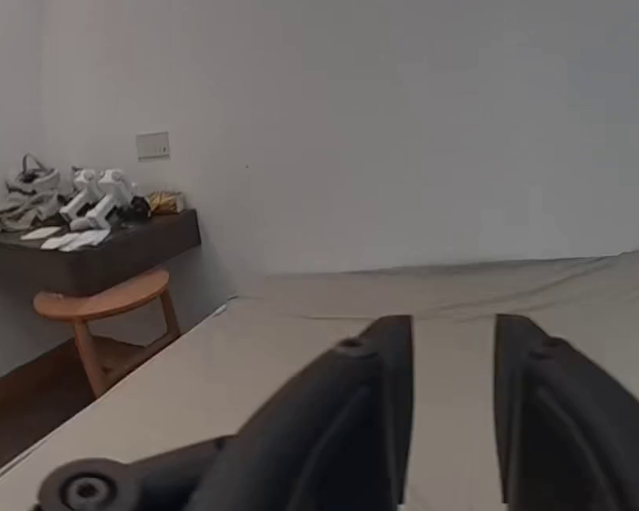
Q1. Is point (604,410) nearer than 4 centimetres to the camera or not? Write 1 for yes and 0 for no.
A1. 0

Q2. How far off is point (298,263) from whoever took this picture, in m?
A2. 1.625 metres or so.

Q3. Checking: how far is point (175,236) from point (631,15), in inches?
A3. Straight line: 67.2 inches.

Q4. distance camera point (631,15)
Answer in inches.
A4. Somewhere near 37.7 inches.

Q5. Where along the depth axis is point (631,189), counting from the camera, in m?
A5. Roughly 1.131 metres from the viewpoint.

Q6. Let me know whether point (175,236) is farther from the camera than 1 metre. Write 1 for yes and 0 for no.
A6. 1

